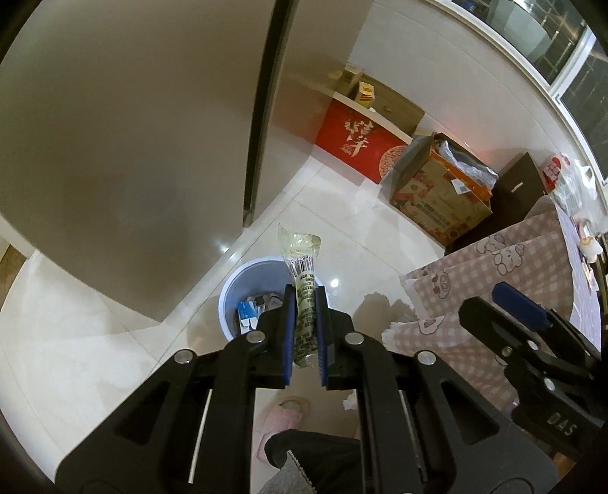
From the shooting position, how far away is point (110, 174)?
0.18 m

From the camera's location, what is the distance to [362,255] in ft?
3.02

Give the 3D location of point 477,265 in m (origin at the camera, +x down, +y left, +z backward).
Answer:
(0.053, -0.299, -0.325)

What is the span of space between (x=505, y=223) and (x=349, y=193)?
0.73 m

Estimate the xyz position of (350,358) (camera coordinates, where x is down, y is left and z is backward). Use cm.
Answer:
(4.2, -1.5, -7.2)

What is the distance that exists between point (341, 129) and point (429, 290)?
0.84 meters

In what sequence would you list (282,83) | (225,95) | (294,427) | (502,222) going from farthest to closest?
(502,222)
(294,427)
(282,83)
(225,95)

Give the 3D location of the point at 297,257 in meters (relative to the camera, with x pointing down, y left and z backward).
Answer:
(0.012, 0.005, -0.130)

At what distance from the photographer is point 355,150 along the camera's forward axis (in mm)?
1061

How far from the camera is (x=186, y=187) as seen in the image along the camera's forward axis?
0.34m

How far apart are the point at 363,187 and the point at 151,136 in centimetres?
101.7

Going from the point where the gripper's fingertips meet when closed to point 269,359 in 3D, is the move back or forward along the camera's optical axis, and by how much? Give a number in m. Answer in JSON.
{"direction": "back", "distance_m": 0.060}

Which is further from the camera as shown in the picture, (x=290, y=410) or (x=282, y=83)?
(x=290, y=410)

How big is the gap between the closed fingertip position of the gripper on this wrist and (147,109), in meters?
0.24

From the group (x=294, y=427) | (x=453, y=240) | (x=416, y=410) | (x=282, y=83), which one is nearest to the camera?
(x=416, y=410)

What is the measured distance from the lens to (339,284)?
0.83 m

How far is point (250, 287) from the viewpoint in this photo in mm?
638

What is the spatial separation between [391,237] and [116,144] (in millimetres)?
1027

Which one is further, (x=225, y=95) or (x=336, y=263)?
(x=336, y=263)

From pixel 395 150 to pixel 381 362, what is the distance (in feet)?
3.42

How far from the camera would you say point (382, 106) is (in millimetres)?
1000

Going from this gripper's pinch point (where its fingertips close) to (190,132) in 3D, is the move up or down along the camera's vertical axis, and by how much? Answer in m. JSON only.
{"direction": "up", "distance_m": 0.175}

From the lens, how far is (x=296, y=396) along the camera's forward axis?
1.984ft

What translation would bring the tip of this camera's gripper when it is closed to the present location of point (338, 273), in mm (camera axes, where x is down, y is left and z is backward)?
(106, -122, -724)

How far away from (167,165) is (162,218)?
101 millimetres

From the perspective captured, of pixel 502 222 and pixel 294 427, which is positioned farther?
pixel 502 222

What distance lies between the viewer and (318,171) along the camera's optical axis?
1080 millimetres
